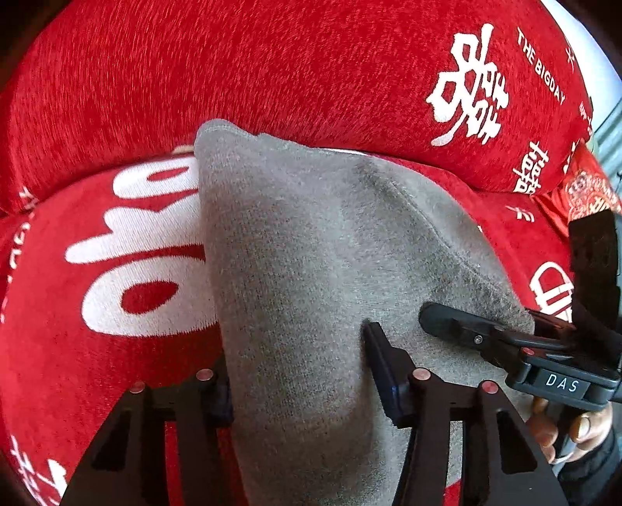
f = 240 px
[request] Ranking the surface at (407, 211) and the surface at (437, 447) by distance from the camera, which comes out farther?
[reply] the surface at (407, 211)
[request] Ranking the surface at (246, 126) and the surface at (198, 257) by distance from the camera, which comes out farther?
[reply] the surface at (246, 126)
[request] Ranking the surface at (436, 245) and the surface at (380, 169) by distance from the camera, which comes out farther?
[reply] the surface at (380, 169)
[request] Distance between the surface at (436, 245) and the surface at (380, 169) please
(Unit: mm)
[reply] 77 mm
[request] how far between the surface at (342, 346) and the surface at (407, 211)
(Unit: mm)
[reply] 103 mm
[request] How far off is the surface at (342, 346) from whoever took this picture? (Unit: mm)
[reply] 98 mm
